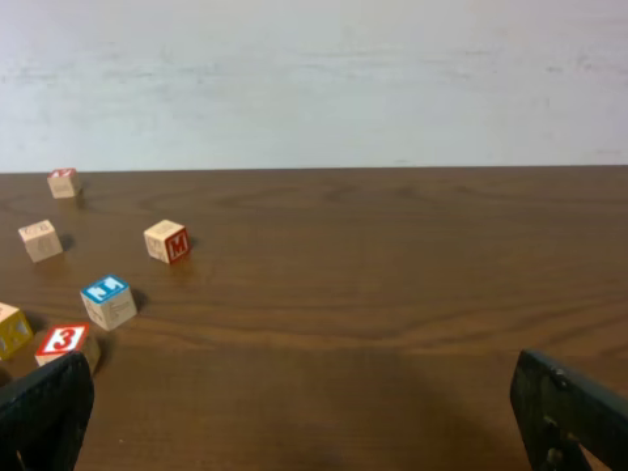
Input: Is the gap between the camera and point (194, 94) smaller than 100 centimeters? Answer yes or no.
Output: Yes
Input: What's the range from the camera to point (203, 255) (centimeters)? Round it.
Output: 43
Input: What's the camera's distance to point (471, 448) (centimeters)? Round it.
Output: 25
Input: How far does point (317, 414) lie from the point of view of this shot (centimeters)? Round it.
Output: 27
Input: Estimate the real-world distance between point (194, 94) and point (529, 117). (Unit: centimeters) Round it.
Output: 43
